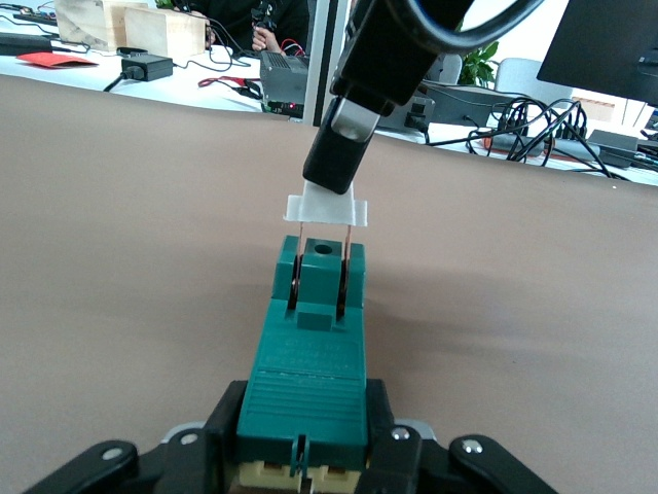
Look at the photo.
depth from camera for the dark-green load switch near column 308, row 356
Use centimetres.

15.0

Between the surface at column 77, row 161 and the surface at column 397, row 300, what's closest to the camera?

surface at column 397, row 300

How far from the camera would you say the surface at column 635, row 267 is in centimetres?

33.7

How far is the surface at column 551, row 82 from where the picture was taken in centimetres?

77.0

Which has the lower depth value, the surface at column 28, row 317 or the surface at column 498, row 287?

surface at column 28, row 317

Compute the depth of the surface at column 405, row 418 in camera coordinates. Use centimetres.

17.0

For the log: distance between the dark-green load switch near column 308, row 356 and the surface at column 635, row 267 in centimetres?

32.8

